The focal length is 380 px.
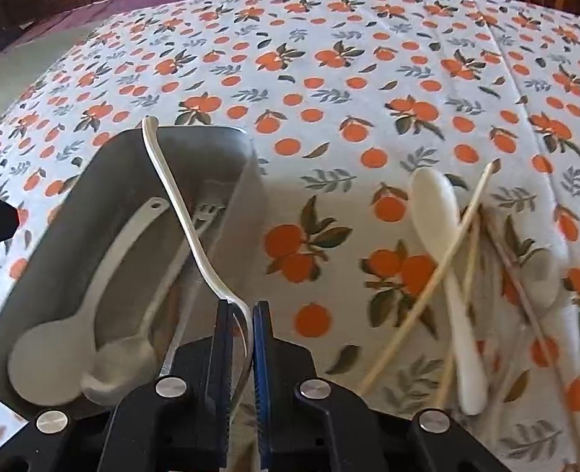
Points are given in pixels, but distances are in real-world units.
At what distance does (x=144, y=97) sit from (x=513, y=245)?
0.392 m

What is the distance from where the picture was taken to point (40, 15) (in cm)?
132.8

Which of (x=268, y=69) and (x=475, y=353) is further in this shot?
(x=268, y=69)

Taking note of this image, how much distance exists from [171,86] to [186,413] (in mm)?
399

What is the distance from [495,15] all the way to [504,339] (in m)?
0.482

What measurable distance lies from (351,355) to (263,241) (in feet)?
0.312

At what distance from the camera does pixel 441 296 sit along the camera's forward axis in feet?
0.694

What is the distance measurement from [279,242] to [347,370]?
0.096 meters

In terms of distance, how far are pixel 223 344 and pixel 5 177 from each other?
410 millimetres

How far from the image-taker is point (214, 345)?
97 millimetres

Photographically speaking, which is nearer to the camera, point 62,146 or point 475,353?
point 475,353

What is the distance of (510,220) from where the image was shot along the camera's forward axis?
23.4cm

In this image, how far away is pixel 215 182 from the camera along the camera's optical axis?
11.17 inches

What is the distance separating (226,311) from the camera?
114mm

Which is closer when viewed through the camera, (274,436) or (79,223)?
(274,436)

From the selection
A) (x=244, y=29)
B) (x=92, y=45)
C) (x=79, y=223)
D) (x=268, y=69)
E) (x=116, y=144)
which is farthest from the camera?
(x=92, y=45)

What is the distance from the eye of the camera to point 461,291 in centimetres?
21.1

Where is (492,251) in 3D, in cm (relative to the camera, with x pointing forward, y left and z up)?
(22.3, -13.1, -1.1)

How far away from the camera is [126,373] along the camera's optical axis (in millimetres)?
190

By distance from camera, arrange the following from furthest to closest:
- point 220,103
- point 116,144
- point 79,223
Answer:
point 220,103
point 116,144
point 79,223

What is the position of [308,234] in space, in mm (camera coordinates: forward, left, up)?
(250, -12, 1)

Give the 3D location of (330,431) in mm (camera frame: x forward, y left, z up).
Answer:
(69, -9, -39)

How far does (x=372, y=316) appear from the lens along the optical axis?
21.1 centimetres
